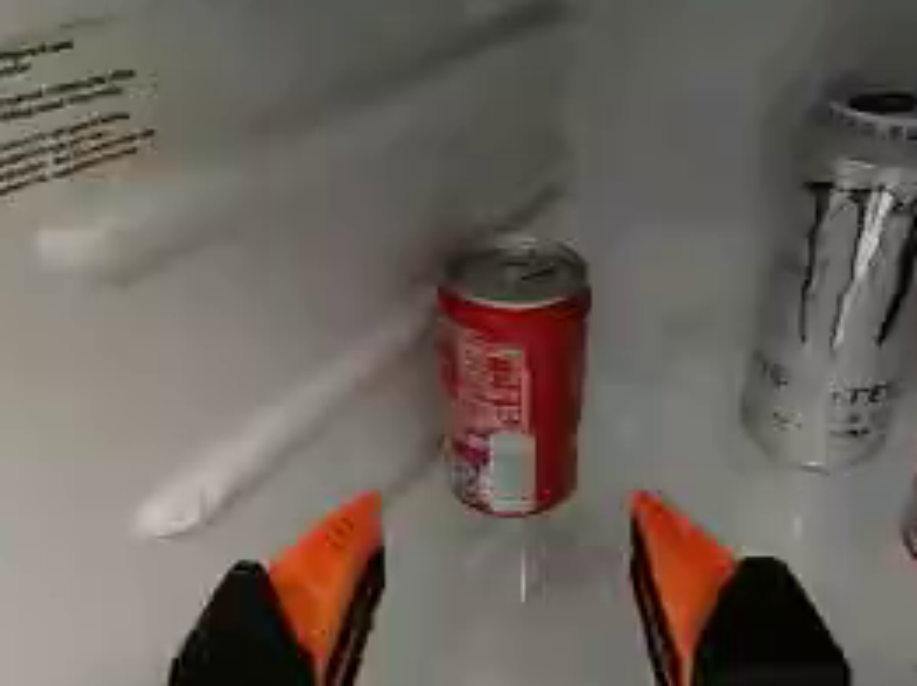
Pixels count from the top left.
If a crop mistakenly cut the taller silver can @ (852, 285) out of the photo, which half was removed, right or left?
right
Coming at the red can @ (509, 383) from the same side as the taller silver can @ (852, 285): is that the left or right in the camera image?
right
